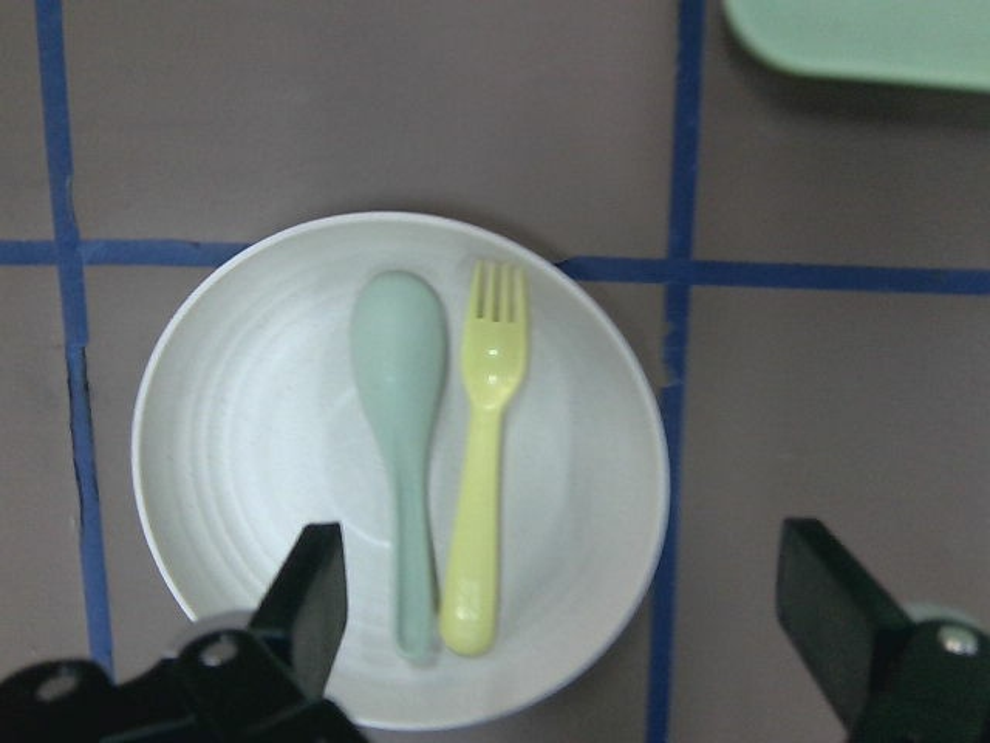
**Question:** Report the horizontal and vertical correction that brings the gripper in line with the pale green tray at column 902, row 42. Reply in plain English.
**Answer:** 5.2 in right and 5.3 in up, roughly.

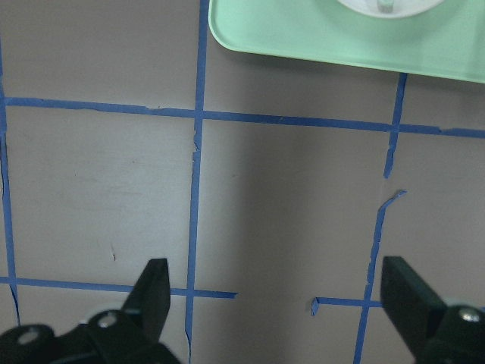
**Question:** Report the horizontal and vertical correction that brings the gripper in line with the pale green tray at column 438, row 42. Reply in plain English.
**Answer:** 7.8 in right and 5.6 in up, roughly.

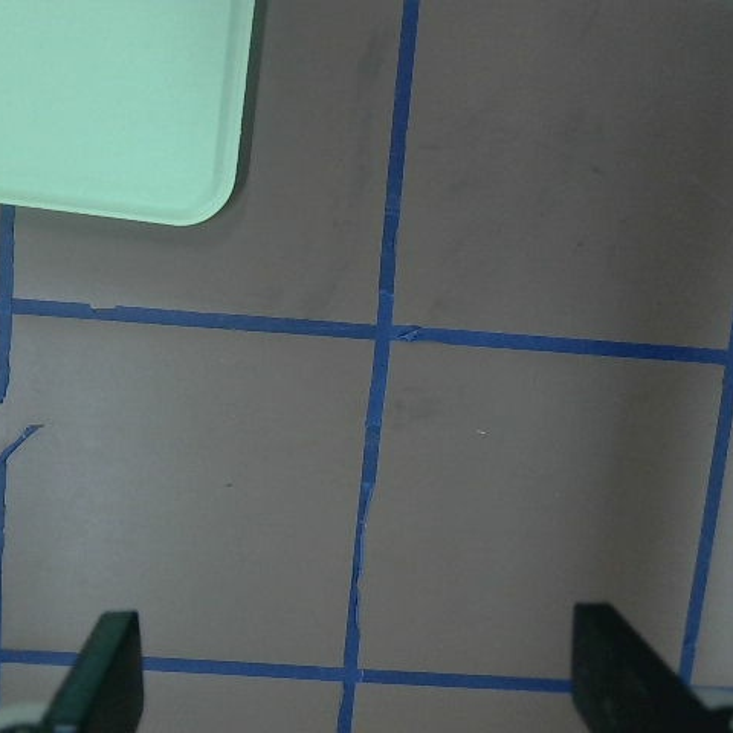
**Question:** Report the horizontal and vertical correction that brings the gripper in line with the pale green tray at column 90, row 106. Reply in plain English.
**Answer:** 5.7 in left and 7.5 in up, roughly.

